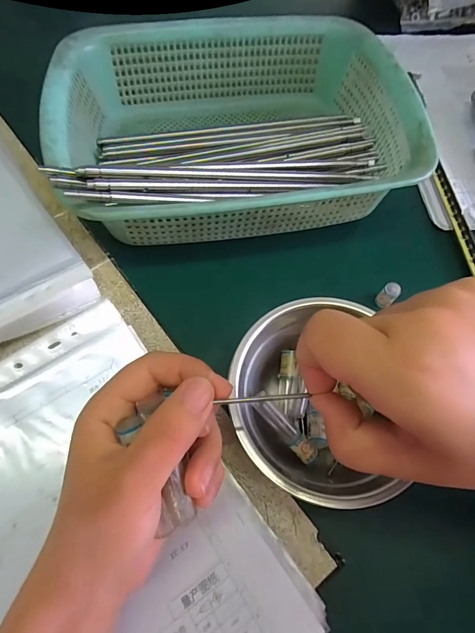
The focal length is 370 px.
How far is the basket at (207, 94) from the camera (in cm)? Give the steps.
Edge pixels: (41, 148), (427, 116)
True size ≈ 34.6 cm
Apparent size = sqrt((427 - 41)^2 + (148 - 116)^2) = 387 px
Distance from the camera = focal length * true size / apparent size = 370 * 34.6 / 387 = 33.1 cm
